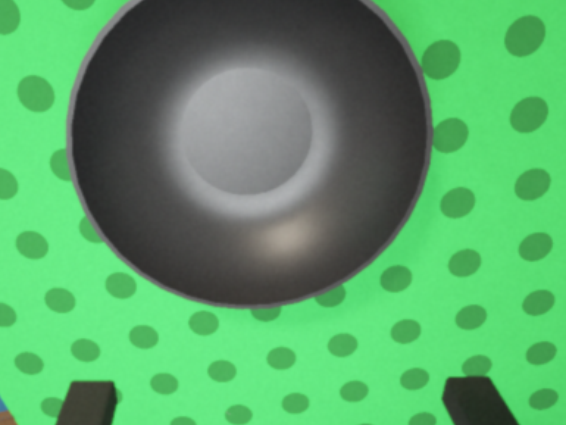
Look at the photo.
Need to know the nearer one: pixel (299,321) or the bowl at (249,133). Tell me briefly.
The bowl at (249,133), it seems.

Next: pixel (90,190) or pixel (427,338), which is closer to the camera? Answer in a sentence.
Pixel (90,190) is in front.

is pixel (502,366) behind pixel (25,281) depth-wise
Yep.

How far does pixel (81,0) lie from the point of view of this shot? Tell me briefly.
25.4 cm or so.

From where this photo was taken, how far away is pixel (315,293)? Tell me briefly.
Approximately 28.6 cm.

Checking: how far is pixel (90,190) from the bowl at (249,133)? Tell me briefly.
Close to 9.2 cm.

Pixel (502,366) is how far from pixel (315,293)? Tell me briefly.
Somewhere around 17.4 cm.

